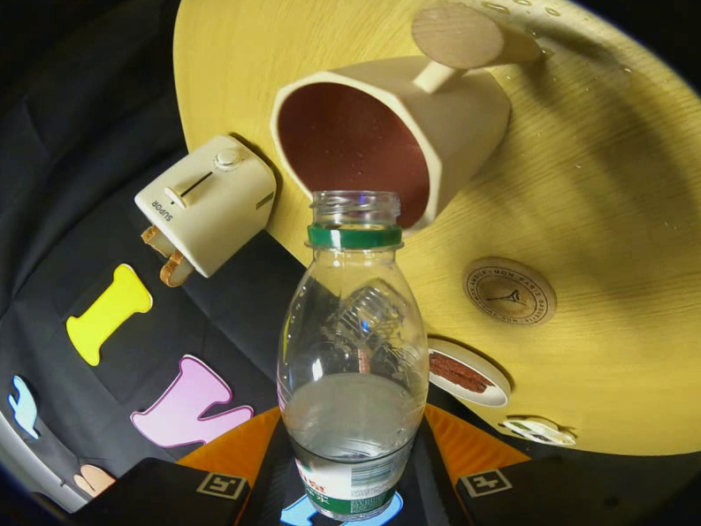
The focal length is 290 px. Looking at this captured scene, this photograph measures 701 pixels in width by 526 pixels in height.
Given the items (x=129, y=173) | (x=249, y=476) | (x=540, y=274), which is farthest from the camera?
(x=129, y=173)

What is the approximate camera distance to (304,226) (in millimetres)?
432

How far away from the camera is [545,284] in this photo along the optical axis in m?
0.196

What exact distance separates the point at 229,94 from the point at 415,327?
33.9 cm

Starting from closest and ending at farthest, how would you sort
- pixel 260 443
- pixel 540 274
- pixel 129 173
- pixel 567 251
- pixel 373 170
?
pixel 260 443 → pixel 373 170 → pixel 567 251 → pixel 540 274 → pixel 129 173

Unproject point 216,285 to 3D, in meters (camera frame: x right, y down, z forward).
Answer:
(-0.297, 0.050, 0.590)

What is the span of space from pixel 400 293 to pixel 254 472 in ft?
0.295

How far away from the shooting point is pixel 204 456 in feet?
0.248

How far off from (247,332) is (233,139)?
16.97 inches

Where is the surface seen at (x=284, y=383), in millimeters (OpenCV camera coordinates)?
(-24, 49, 93)

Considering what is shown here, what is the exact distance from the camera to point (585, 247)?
14.5 cm

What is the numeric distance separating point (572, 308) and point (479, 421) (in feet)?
1.960

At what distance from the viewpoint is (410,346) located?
0.090 metres

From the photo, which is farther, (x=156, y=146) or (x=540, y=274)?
(x=156, y=146)

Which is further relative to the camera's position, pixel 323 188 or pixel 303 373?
pixel 323 188

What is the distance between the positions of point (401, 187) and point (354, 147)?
1.22 inches

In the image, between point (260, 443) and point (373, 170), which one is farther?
point (373, 170)

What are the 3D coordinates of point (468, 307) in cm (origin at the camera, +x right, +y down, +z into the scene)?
(13.4, 5.5, 30.4)

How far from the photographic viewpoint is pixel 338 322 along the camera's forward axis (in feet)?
0.278

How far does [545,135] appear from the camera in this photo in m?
0.114

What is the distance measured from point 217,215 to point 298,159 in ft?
0.722

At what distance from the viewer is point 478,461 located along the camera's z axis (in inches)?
2.82

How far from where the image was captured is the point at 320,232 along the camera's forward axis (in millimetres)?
86
